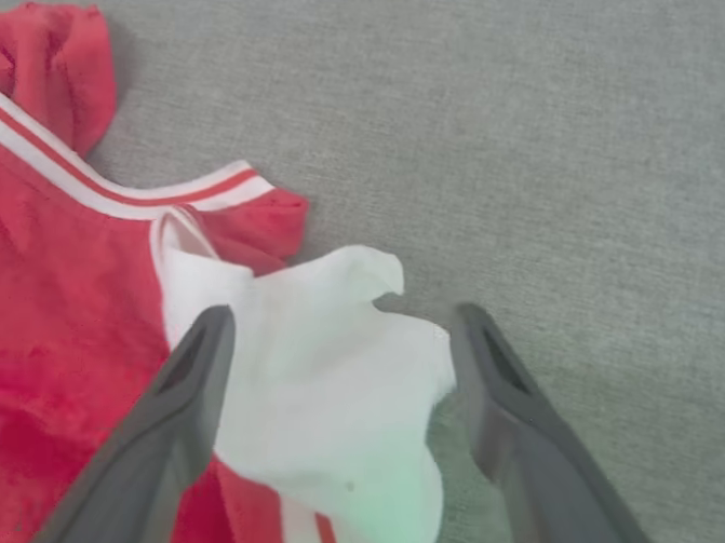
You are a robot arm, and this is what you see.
### Could you work out the distance between the surface at (547, 197) and the surface at (532, 184)?
0.7 centimetres.

### How much distance separates the camera from the surface at (598, 505)?
6.9 centimetres.

### Estimate the distance from the camera to the surface at (532, 184).
19.6 centimetres.

### From this vantage point, how far off is the surface at (686, 231)?
18.8 centimetres.

### Find the real distance, not the image one, between the surface at (623, 186) and the surface at (598, 505).
15.3 centimetres.

### the depth at the surface at (547, 197)?
19.4 centimetres.

### how far away is the surface at (63, 170) from the surface at (686, 231)
21.8 centimetres.

